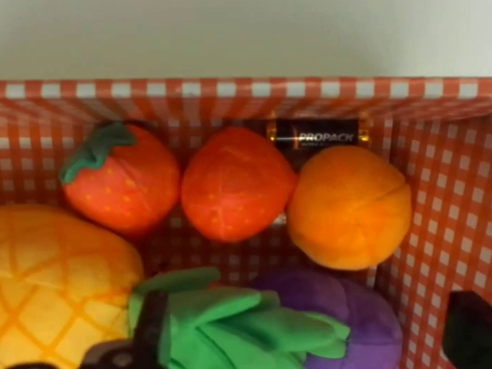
[request] If we cropped this photo down to only its right half, would the purple plush near (372,337) still be in it?
[reply] Yes.
[request] To set a sponge in the opposite half of the image from the purple plush near (372,337), should the robot put it in the left or right half?
[reply] Left.
